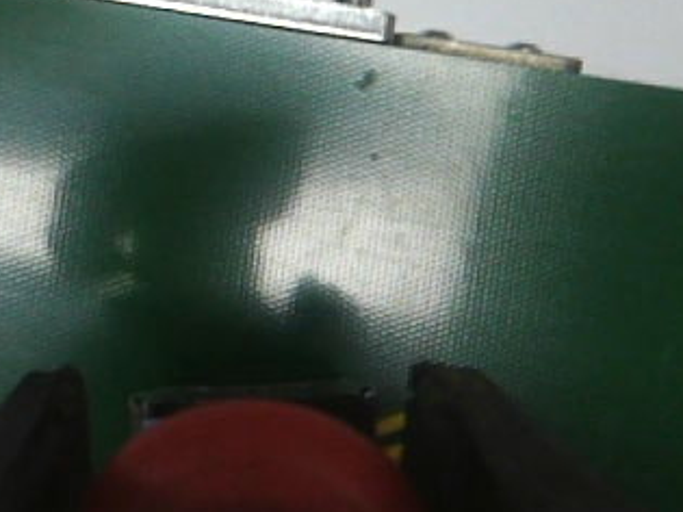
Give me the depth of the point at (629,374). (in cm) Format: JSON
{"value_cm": 18.8}

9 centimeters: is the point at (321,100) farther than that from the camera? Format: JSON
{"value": true}

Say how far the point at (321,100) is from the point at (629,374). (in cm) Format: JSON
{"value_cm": 7.0}

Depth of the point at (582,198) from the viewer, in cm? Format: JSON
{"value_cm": 18.6}

